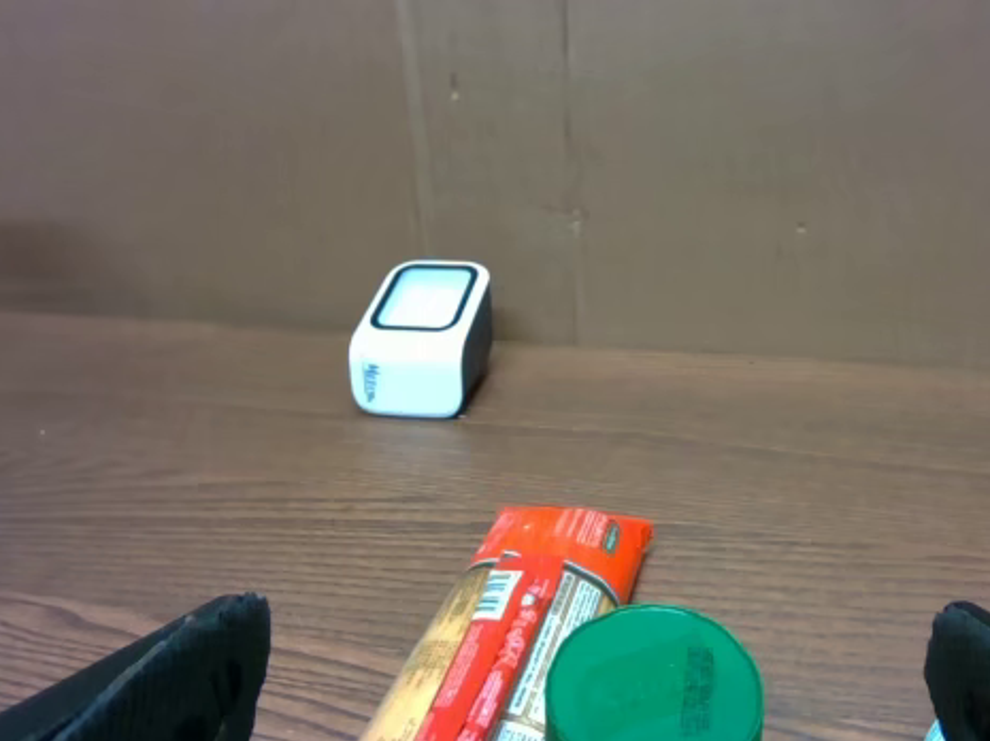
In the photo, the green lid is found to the right of the gripper.
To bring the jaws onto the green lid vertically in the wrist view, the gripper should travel 9 cm down.
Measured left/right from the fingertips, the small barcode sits 4 cm left.
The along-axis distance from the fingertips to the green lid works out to 8 cm.
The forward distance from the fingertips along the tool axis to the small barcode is 16 cm.
